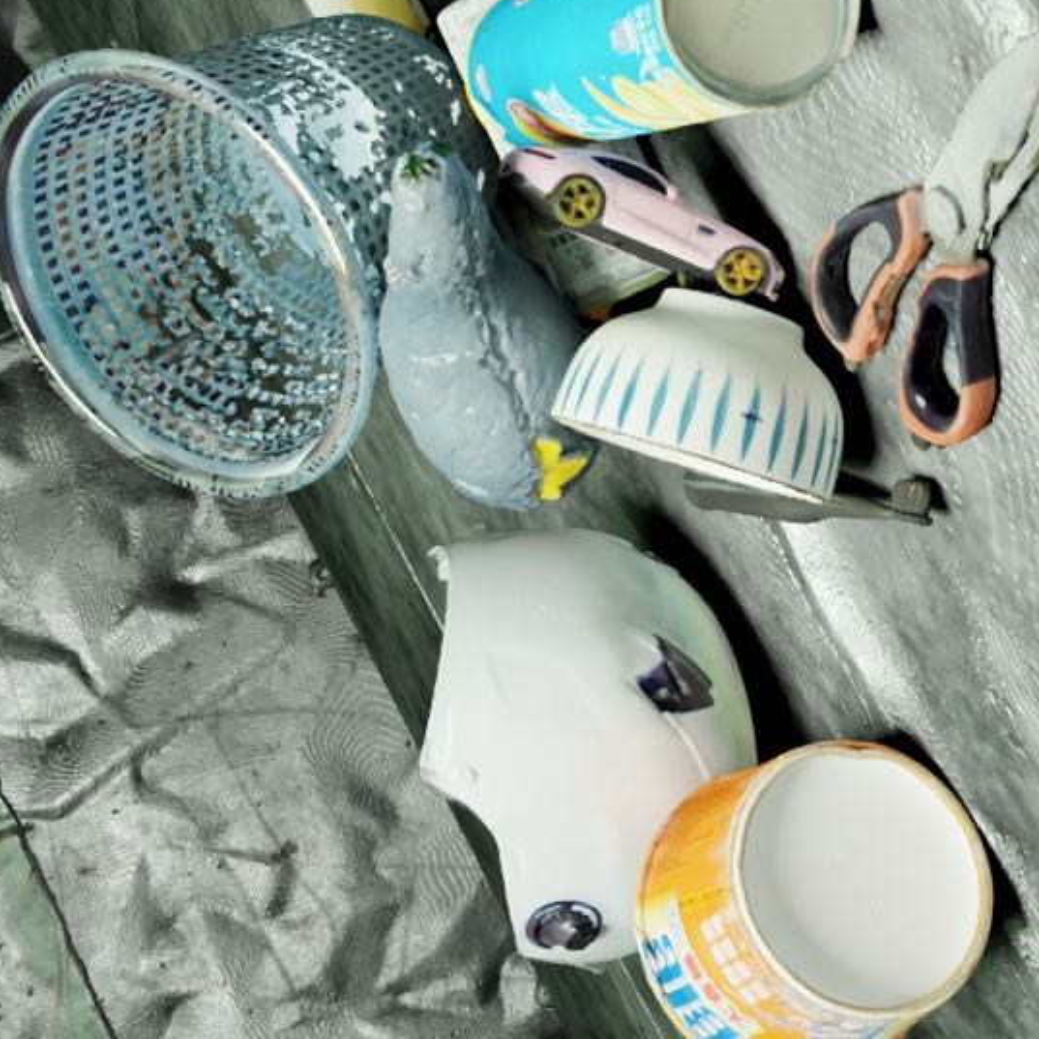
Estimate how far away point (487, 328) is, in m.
0.759
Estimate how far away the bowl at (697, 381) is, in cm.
71.3
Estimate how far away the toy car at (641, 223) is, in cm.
70.0
